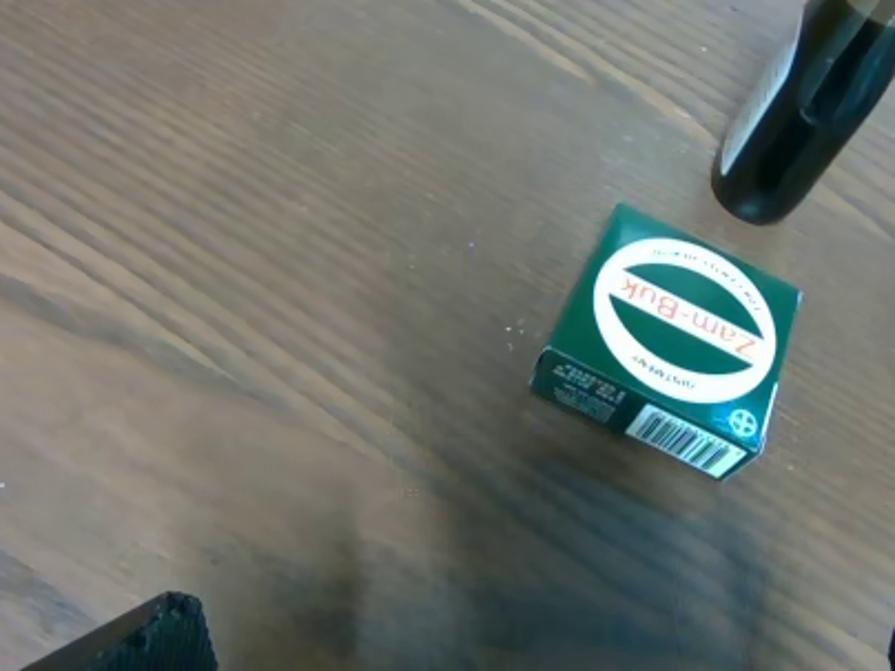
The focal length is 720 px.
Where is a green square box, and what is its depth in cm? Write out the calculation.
Location: (659, 362)
Opposite edges: (572, 294), (773, 391)
Apparent size = √((773 − 572)² + (391 − 294)²) = 223 px
True size ≈ 6.3 cm
Distance from the camera = focal length × true size ÷ apparent size = 720 × 6.3 ÷ 223 = 20.3 cm
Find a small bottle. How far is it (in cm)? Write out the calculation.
Location: (818, 94)
Opposite edges: (780, 53), (870, 110)
Apparent size = √((870 − 780)² + (110 − 53)²) = 107 px
True size ≈ 3.4 cm
Distance from the camera = focal length × true size ÷ apparent size = 720 × 3.4 ÷ 107 = 22.9 cm
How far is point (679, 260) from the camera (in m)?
0.217
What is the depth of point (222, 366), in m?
0.196
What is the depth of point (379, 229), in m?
0.229
